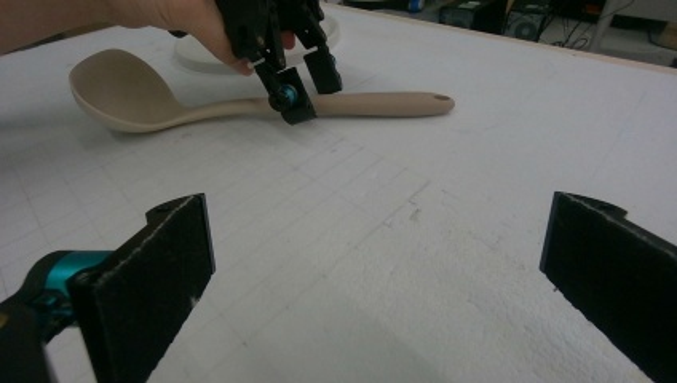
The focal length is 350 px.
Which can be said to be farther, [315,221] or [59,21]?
[59,21]

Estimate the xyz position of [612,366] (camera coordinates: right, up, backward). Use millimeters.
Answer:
(104, -67, -131)

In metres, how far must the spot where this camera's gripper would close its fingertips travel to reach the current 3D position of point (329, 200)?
0.10

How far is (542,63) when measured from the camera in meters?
0.34

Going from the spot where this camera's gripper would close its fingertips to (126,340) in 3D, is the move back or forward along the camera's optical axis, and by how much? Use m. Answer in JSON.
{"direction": "back", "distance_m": 0.055}

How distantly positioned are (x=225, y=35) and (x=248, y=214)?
12.9 centimetres

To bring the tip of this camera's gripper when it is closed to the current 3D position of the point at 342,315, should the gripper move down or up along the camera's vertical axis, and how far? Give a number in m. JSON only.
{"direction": "down", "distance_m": 0.049}

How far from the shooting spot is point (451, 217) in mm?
195

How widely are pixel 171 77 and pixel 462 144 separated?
322mm

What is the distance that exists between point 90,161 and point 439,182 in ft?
0.86

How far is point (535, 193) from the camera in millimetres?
204

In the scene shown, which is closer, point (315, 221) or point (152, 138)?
point (315, 221)

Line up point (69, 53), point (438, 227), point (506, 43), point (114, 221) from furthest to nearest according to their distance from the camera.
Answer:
point (69, 53) > point (506, 43) > point (114, 221) > point (438, 227)

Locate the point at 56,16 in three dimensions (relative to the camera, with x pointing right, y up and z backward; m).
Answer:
(-0.201, 0.125, -0.247)

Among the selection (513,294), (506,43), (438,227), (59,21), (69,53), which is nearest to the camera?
(513,294)

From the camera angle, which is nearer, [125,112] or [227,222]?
[227,222]

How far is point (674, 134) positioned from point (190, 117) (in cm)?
36.3

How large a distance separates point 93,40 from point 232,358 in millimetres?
582

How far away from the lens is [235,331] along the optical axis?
0.504 feet

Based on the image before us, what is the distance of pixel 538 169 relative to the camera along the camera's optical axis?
0.724 feet

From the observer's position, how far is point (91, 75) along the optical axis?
0.27 meters

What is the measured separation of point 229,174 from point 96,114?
121 millimetres

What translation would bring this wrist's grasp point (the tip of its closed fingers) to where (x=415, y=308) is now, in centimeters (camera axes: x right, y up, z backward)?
(2.6, -4.6, -4.3)

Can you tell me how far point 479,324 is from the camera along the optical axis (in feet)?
0.48

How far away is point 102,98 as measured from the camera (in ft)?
0.91

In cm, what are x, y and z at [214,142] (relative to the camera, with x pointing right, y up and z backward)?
(-9.7, 3.8, -27.4)

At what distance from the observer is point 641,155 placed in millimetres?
224
